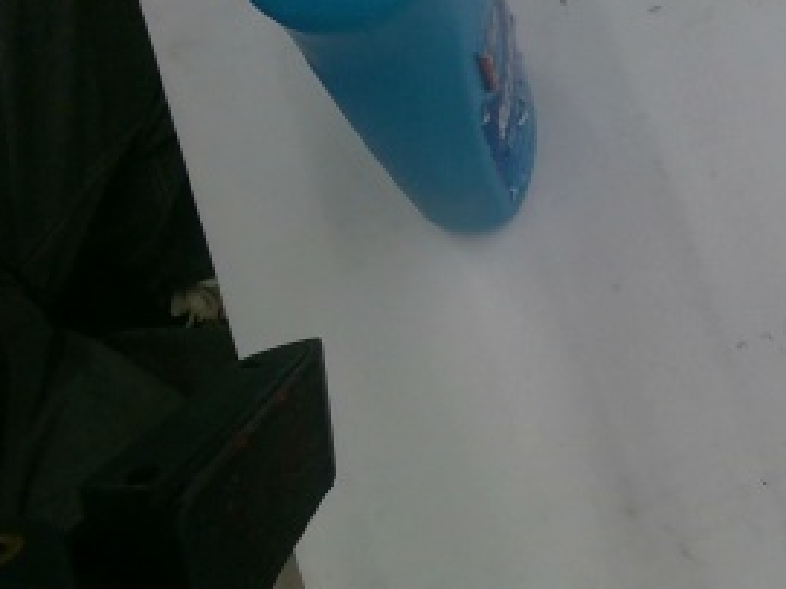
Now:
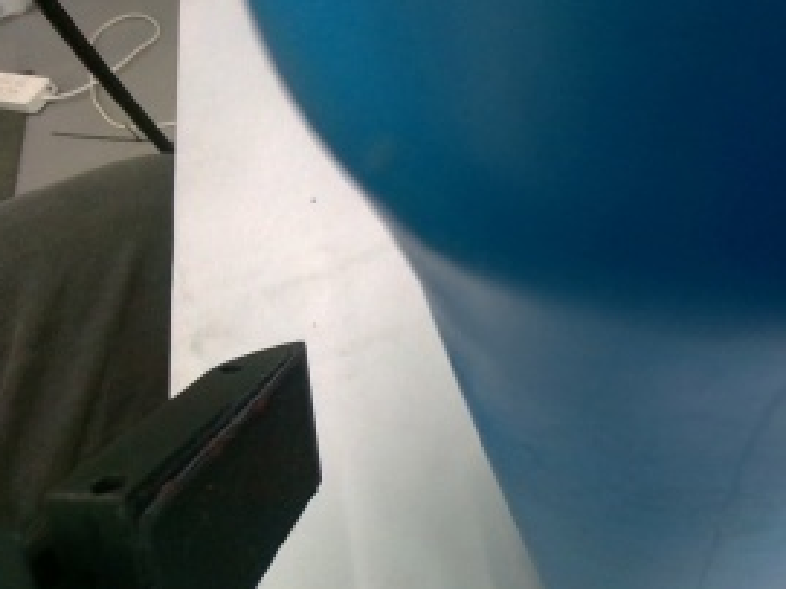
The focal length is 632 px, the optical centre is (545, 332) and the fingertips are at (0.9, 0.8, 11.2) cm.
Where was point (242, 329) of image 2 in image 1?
[206, 42]
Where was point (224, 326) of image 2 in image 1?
[191, 38]
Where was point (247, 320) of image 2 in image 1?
[208, 35]
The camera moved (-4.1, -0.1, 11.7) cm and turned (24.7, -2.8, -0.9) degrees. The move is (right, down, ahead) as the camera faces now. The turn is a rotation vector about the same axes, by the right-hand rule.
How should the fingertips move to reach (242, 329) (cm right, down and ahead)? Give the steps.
In image 1: (206, 42)
Lens distortion: small, but the point shifts too little to triangulate reliably
Depth by eye ~ 21.2 cm
Right of the camera = (x - centre x) * depth / focal length = (242 - 545) * 21.2 / 632 = -10.2 cm
Down from the camera = (y - centre y) * depth / focal length = (329 - 332) * 21.2 / 632 = -0.1 cm
From the fingertips = (right, down, depth) - fingertips = (-10.2, -0.1, 21.2) - (0.9, 0.8, 11.2) = (-11.1, -0.9, 10.0) cm
Between the fingers? no
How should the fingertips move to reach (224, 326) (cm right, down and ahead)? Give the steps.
In image 1: (191, 38)
Lens distortion: small, but the point shifts too little to triangulate reliably
Depth by eye ~ 21.3 cm
Right of the camera = (x - centre x) * depth / focal length = (224 - 545) * 21.3 / 632 = -10.8 cm
Down from the camera = (y - centre y) * depth / focal length = (326 - 332) * 21.3 / 632 = -0.2 cm
From the fingertips = (right, down, depth) - fingertips = (-10.8, -0.2, 21.3) - (0.9, 0.8, 11.2) = (-11.7, -1.0, 10.1) cm
Between the fingers? no
